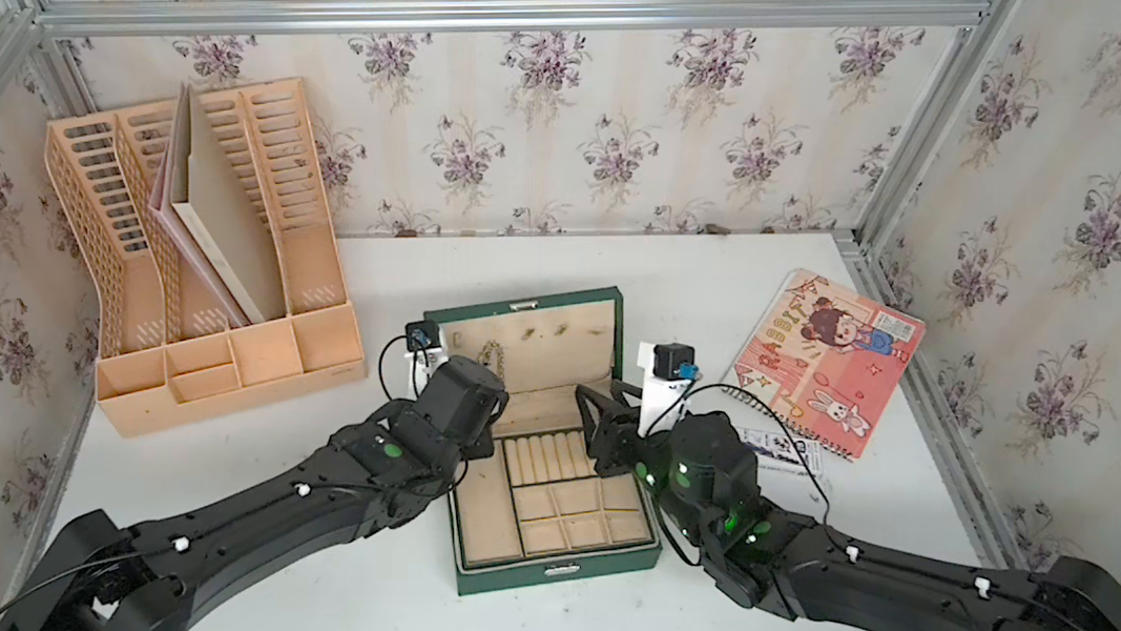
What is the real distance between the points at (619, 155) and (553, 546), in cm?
60.6
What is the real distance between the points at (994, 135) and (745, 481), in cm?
69.3
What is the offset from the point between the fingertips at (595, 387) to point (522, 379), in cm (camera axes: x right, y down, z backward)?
-7.4, -0.1, -8.3
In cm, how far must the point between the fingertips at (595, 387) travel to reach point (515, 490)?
16.1
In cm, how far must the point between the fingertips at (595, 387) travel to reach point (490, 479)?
18.2
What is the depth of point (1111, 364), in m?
0.839
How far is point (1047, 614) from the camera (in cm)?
47.3
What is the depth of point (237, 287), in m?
0.952
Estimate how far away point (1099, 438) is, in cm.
85.2
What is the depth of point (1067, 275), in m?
0.892
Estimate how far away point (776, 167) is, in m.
1.195
